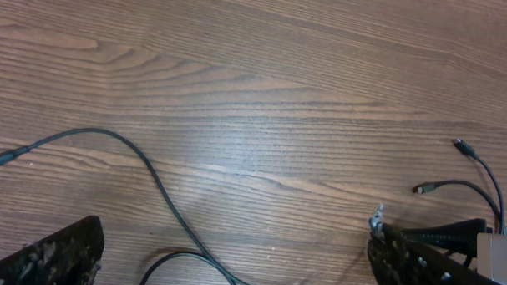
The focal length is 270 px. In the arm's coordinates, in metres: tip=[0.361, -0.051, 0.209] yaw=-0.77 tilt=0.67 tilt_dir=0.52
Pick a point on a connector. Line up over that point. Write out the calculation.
Connector: at (424, 187)
Going straight down, the gripper lands at: (196, 200)
Offset right in the image ~ 0.303 m
Offset up in the image ~ 0.018 m
Image right, in the arm's axes = (cos(yaw), sin(yaw)) = (cos(-0.77), sin(-0.77)) = (0.718, -0.696)
Image up, in the arm's axes = (-sin(yaw), cos(yaw)) = (0.696, 0.718)
Move = offset right * image right + offset up * image up = 0.303 * (0.718, -0.696) + 0.018 * (0.696, 0.718) = (0.230, -0.198) m
New position = tip + move = (0.361, -0.051) + (0.230, -0.198) = (0.591, -0.249) m
Length of the move = sqrt(0.230**2 + (-0.198)**2) = 0.303 m
Lined up already (within 0.02 m)? 0.303 >= 0.02, so no
